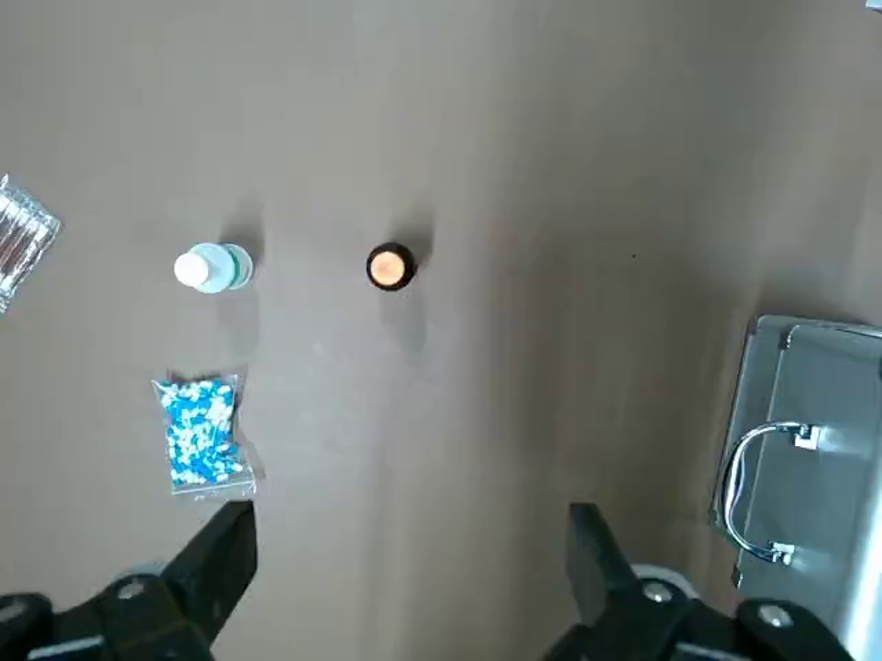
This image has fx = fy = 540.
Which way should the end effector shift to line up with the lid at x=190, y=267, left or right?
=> Left, that's it.
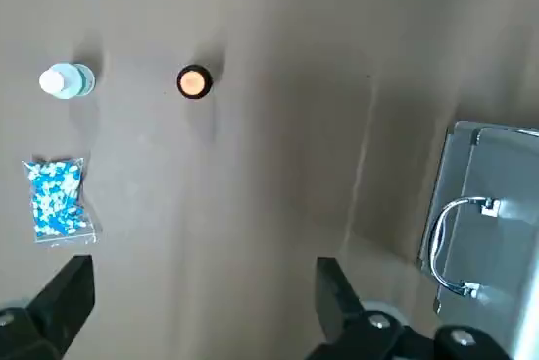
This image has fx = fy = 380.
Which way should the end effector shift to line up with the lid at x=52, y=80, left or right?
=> Left, that's it.
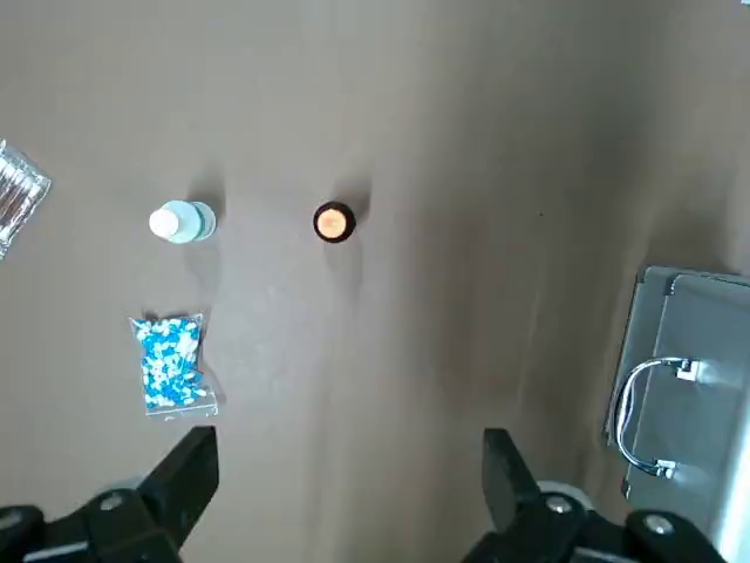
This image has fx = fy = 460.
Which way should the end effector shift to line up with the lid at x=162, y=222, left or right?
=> Left, that's it.
